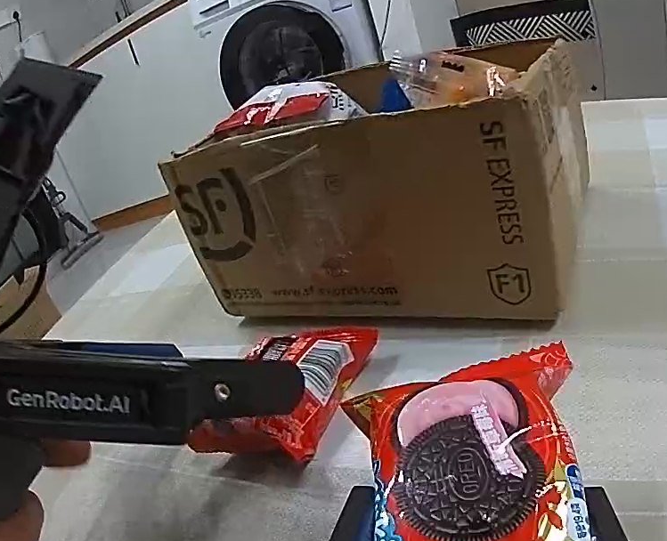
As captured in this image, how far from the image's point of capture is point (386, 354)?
0.252 metres

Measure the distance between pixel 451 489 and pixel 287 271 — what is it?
19.0 cm

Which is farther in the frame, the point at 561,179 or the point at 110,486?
the point at 110,486

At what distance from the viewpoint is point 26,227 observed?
2536mm

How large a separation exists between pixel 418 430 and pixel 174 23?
85.64 inches

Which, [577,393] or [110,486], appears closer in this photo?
[577,393]

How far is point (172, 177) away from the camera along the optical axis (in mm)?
282

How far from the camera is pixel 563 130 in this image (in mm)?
239

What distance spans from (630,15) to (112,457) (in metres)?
1.344

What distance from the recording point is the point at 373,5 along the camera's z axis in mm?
1585

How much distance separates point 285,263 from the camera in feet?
0.900

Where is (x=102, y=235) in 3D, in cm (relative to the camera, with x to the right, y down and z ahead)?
(-126.1, -23.0, 278.7)

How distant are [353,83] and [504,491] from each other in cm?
33.0

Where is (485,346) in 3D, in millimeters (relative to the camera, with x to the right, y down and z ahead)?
(67, 33, 232)

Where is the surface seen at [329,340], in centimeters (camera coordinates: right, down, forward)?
(-0.2, 3.0, 23.4)

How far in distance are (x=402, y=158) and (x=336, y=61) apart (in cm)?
157.5

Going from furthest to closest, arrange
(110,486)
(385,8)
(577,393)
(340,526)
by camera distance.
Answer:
(385,8)
(110,486)
(577,393)
(340,526)

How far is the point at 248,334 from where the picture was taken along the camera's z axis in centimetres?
31.9

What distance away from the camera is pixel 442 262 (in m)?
0.229

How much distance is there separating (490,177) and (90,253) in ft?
9.066

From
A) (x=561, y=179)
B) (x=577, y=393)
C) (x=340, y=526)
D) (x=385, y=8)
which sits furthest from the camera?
(x=385, y=8)

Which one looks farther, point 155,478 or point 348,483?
point 155,478

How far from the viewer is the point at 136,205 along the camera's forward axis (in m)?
2.596
